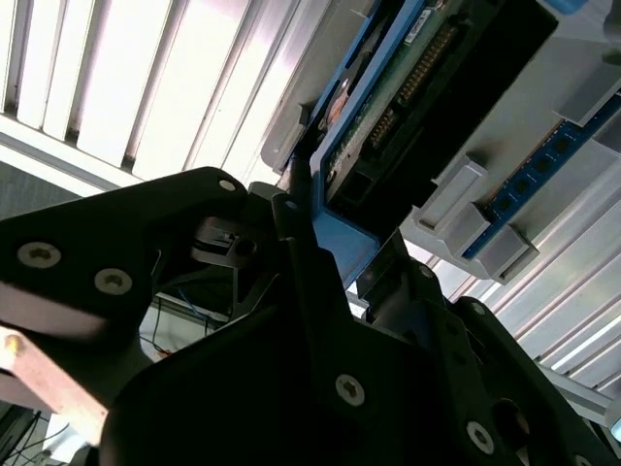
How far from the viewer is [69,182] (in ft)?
0.917

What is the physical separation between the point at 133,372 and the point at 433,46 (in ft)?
0.319

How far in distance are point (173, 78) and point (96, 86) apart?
0.051m

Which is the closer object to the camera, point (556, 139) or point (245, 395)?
point (245, 395)

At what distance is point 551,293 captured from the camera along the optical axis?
318mm

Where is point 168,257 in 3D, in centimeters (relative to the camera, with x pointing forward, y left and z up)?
(9.8, 3.6, -0.7)

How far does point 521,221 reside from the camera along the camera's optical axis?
10.92 inches

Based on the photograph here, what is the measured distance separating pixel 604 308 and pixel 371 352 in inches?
13.63

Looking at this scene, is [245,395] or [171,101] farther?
[171,101]

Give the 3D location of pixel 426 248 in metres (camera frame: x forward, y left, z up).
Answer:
(0.292, -0.089, -0.014)

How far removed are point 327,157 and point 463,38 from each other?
5.9 cm

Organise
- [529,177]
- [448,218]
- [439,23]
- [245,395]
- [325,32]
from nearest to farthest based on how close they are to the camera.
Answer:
[245,395] → [439,23] → [325,32] → [529,177] → [448,218]

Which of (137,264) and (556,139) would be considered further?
(556,139)

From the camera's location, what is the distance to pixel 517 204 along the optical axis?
24.3 cm

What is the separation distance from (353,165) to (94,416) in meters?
0.084

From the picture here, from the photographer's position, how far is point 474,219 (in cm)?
26.2

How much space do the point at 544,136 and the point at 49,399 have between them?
11.04 inches

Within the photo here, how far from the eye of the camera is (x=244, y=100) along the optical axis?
9.66 inches

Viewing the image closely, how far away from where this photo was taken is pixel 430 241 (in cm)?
28.7

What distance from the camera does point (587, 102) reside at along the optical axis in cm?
21.9

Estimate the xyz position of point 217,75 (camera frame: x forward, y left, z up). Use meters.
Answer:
(0.237, 0.057, 0.096)

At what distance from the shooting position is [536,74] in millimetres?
227

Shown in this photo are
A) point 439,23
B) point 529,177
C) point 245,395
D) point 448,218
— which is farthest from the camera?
point 448,218
